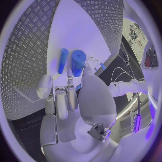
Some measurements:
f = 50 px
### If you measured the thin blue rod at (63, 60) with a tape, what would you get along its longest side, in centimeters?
around 5.3 cm

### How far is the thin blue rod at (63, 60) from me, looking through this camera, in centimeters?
around 8.5 cm

